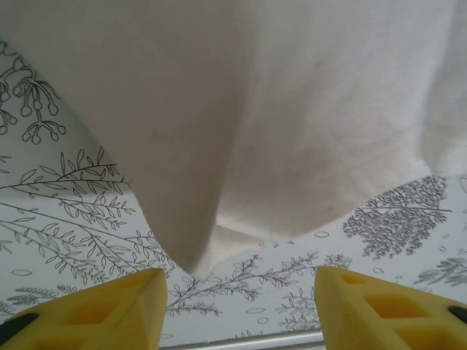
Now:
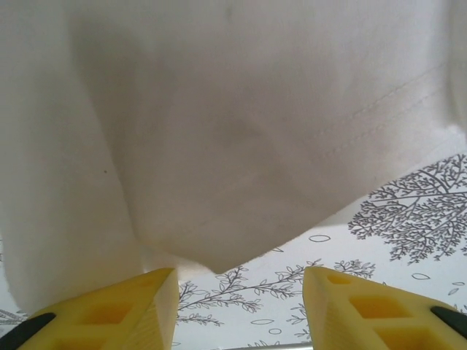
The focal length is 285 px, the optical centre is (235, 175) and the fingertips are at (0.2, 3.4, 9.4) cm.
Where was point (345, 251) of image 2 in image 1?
[335, 247]
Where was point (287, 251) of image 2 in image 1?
[296, 244]
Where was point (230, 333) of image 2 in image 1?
[224, 323]
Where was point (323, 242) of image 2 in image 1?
[323, 238]
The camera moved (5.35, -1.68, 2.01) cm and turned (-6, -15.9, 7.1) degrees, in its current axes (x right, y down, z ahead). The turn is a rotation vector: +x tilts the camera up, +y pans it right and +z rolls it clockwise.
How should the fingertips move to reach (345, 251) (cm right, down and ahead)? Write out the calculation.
Match in image 1: (335, 247)
Lens distortion: small
Without the rotation = (335, 247) rotated by (6, 15.9, -7.1) degrees = (441, 205)
Parallax in x = 441 − 345 = 96 px
Pixels from centre = 441 − 235 = 206 px
Depth = (focal length × move right − pixels from centre × move ahead) / parallax = (285 × 5.35 − 206 × 2.01) / 96 = (1524.75 − 414.06) / 96 = 1110.69 / 96 = 11.6 cm
Right of the camera = (x − centre x) × depth / focal length = (345 − 235) × 11.6 / 285 = 4.5 cm
Down from the camera = (y − centre y) × depth / focal length = (251 − 175) × 11.6 / 285 = 3.1 cm
Offset = (right, down, depth) − fingertips = (4.5, 3.1, 11.6) − (0.2, 3.4, 9.4) = (4.3, -0.3, 2.2) cm
Between the fingers? no
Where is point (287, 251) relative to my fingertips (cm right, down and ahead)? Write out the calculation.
Match in image 1: (296, 244)
Lens distortion: small
Without the rotation = (296, 244) rotated by (6, 15.9, -7.1) degrees = (391, 205)
Parallax in x = 391 − 287 = 104 px
Pixels from centre = 391 − 235 = 156 px
Depth = (focal length × move right − pixels from centre × move ahead) / parallax = (285 × 5.35 − 156 × 2.01) / 104 = (1524.75 − 313.56) / 104 = 1211.19 / 104 = 11.6 cm
Right of the camera = (x − centre x) × depth / focal length = (287 − 235) × 11.6 / 285 = 2.1 cm
Down from the camera = (y − centre y) × depth / focal length = (251 − 175) × 11.6 / 285 = 3.1 cm
Offset = (right, down, depth) − fingertips = (2.1, 3.1, 11.6) − (0.2, 3.4, 9.4) = (1.9, -0.3, 2.2) cm
Between the fingers? no
